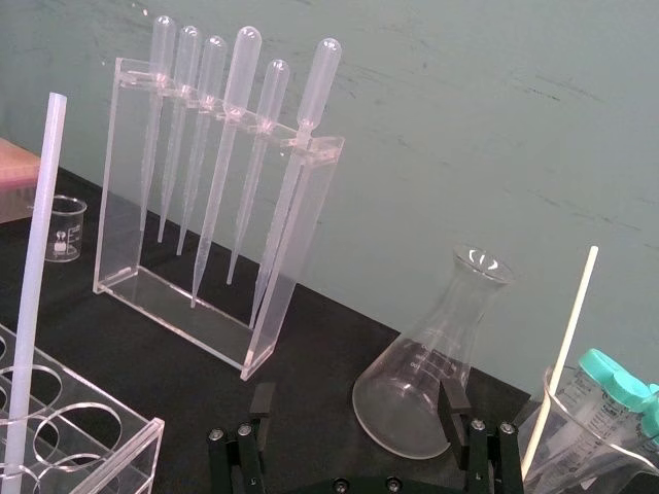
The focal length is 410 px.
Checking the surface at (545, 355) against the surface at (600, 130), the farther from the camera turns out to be the surface at (545, 355).
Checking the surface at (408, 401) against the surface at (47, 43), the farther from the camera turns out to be the surface at (47, 43).
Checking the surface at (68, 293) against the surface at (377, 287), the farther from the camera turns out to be the surface at (377, 287).
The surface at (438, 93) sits 58.9 centimetres from the camera.
